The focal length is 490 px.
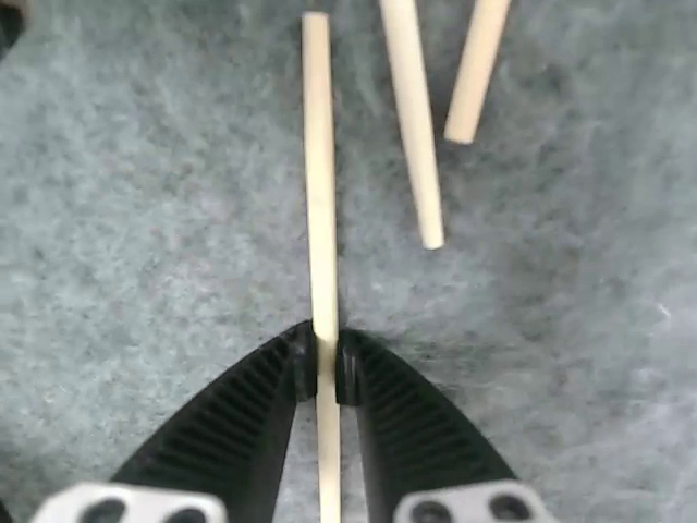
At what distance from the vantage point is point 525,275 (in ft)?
0.351

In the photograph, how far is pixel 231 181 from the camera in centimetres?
9.8

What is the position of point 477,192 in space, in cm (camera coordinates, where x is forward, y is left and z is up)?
(9.8, -2.4, 1.4)

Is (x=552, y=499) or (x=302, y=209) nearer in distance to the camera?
(x=302, y=209)

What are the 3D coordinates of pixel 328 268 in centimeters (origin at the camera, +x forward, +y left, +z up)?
(10.5, 0.7, -0.1)

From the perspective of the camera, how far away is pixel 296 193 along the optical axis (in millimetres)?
99

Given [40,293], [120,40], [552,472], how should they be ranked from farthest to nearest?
1. [552,472]
2. [40,293]
3. [120,40]

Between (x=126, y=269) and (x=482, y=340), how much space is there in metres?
0.081

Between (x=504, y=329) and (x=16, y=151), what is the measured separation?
10.8cm

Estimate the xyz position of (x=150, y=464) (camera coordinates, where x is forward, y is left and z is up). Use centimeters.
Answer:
(8.1, 3.4, -3.3)

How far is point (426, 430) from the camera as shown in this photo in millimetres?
91

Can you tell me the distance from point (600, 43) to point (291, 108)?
0.185 feet

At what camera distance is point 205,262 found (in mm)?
106

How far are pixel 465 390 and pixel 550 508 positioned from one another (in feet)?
0.172

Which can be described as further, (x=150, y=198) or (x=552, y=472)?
(x=552, y=472)

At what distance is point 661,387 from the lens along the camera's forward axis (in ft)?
0.398

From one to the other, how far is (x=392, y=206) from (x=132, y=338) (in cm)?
6.8

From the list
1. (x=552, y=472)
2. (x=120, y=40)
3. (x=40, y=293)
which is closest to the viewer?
(x=120, y=40)

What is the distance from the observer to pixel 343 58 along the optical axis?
3.48 inches

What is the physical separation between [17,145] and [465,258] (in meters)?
0.092

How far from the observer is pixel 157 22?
0.281ft

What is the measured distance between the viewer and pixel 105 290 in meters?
0.109
